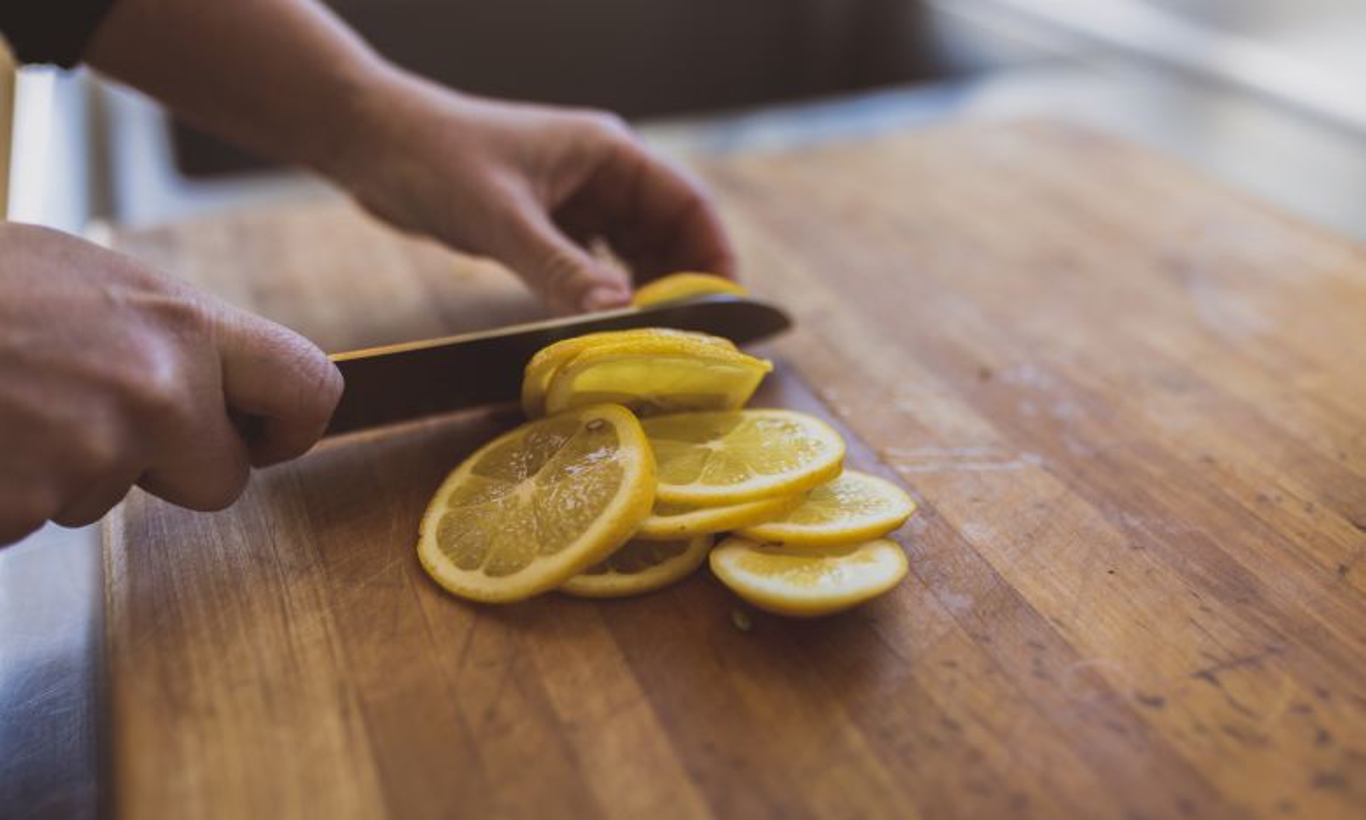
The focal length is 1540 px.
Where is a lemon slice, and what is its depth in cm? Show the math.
Location: (538, 505)
Edge pixels: (426, 570), (647, 442)
Span in pixels = √((647 - 426)² + (570 - 442)²) = 255 px
Physical span ≈ 6.3 cm
Distance = focal length · physical span / span in pixels = 1540 · 6.3 / 255 = 38.0 cm
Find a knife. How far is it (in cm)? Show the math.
Location: (508, 358)
Edge pixels: (337, 407), (778, 309)
Span in pixels = √((778 - 337)² + (407 - 309)²) = 452 px
Physical span ≈ 12.4 cm
Distance = focal length · physical span / span in pixels = 1540 · 12.4 / 452 = 42.2 cm
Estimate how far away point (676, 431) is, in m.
0.408
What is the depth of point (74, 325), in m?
0.346
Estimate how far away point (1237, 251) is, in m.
0.539
